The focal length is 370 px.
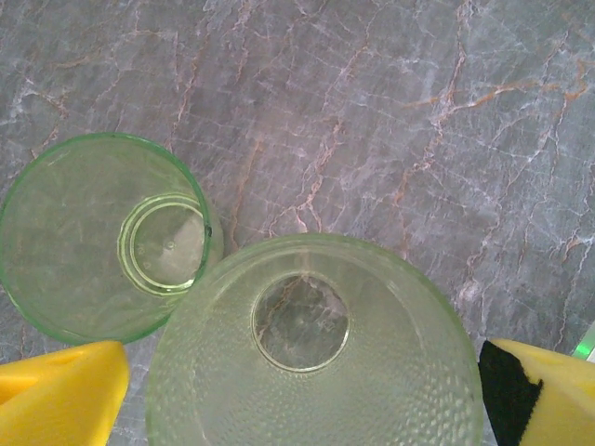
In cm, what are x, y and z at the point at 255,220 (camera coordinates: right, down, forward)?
(-2.1, -0.2, 20.2)

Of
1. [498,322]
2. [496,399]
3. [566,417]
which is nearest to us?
[566,417]

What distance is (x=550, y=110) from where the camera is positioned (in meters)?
0.21

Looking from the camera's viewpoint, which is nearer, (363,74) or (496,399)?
(496,399)

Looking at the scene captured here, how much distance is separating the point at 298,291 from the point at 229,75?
0.13 meters

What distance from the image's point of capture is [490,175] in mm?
206

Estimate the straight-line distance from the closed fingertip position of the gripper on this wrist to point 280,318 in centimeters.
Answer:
10.5

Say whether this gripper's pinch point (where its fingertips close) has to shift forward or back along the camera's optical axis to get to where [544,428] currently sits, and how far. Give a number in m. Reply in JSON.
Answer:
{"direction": "back", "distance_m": 0.023}

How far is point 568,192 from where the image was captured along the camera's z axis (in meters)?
0.20

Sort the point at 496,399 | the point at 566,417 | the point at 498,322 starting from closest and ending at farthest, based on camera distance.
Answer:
the point at 566,417
the point at 496,399
the point at 498,322

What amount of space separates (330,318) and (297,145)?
97 millimetres

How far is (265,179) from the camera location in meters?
0.20

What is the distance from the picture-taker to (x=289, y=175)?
205 millimetres

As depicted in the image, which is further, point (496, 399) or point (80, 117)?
point (80, 117)

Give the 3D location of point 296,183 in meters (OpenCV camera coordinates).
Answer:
(0.002, -0.023, 0.205)

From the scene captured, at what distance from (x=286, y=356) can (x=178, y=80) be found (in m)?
0.17

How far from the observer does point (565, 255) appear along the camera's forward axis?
201 mm

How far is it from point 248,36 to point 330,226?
0.396ft

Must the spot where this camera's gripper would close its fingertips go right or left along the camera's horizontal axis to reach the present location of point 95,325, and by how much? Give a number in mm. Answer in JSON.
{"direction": "left", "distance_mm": 74}

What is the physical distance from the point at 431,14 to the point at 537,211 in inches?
5.12

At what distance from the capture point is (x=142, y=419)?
0.19 m

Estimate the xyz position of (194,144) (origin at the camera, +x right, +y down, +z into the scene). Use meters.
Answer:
(-0.056, -0.045, 0.206)

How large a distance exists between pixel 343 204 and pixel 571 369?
139 millimetres

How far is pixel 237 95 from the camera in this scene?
0.21 meters

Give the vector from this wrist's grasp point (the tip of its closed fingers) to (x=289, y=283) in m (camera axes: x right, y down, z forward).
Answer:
(-0.003, -0.002, 0.105)

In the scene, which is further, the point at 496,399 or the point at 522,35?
the point at 522,35

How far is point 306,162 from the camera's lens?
0.21 metres
